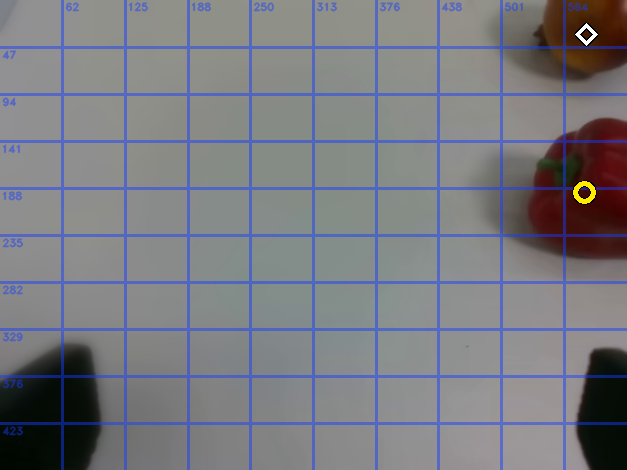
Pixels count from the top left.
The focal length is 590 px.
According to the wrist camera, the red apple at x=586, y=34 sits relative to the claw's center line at 4.7 cm up.
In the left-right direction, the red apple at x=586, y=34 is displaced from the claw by 16.3 cm right.
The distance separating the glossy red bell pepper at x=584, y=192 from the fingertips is 22.8 cm.
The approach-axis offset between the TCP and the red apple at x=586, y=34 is 28.6 cm.
